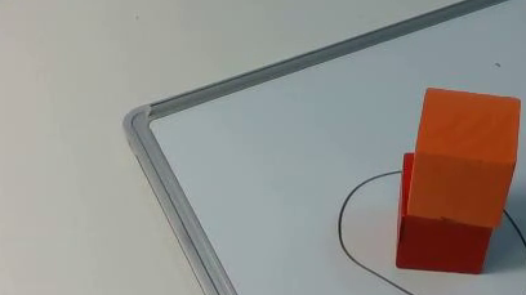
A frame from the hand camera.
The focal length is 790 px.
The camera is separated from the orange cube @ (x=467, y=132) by 40.2cm.
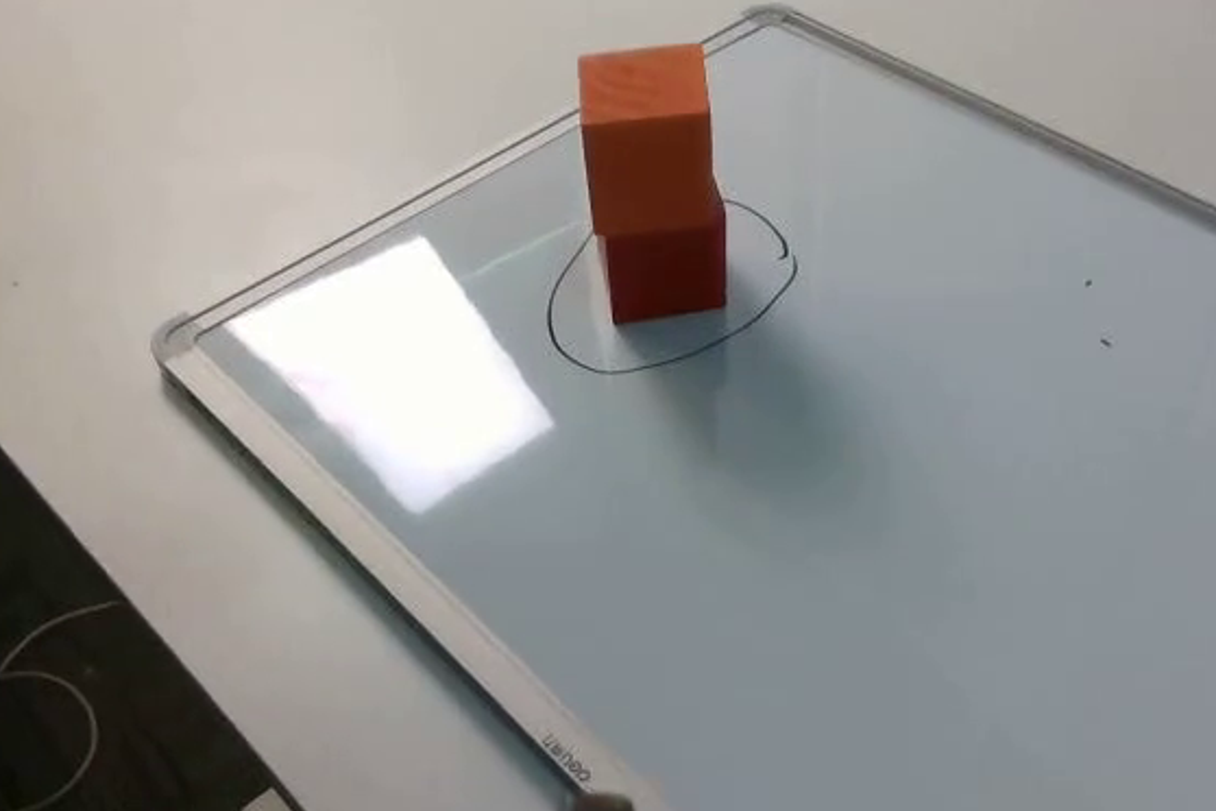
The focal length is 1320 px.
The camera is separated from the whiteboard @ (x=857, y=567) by 47.5cm.
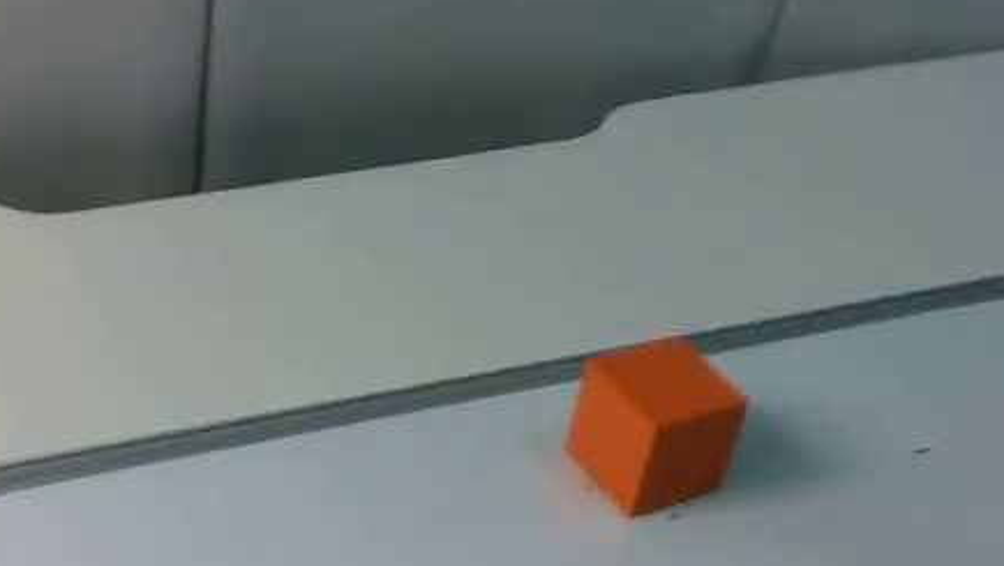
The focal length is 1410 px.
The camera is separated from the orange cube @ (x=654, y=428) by 57.4cm.
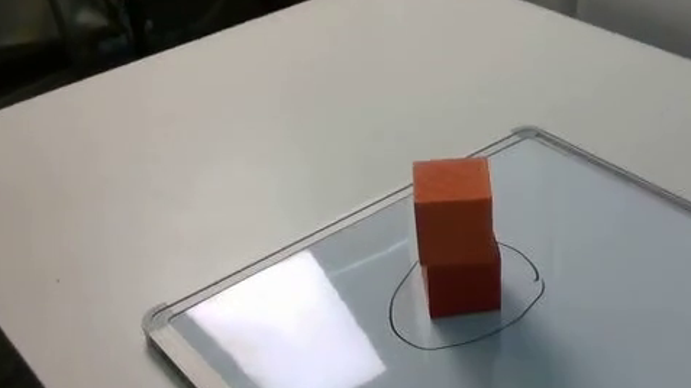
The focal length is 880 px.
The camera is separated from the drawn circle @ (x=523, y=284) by 63.6cm.
